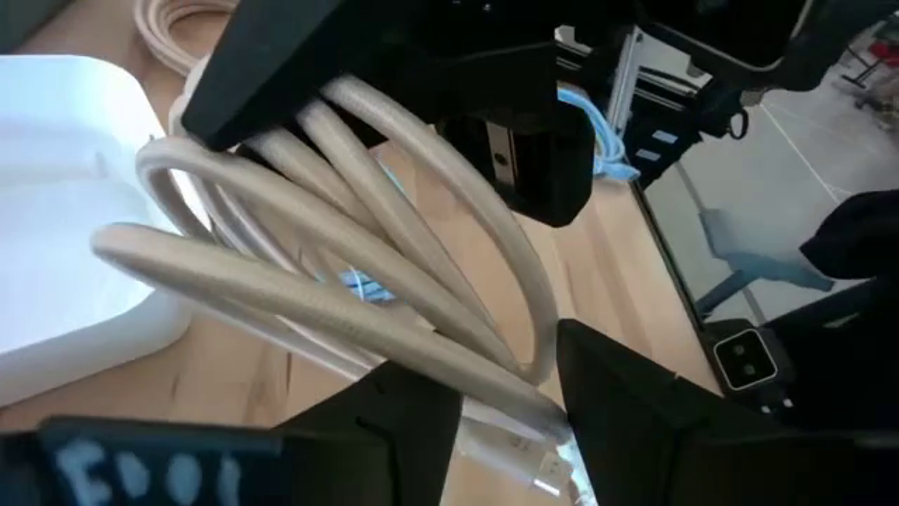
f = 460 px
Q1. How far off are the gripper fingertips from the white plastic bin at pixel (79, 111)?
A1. 266 millimeters.

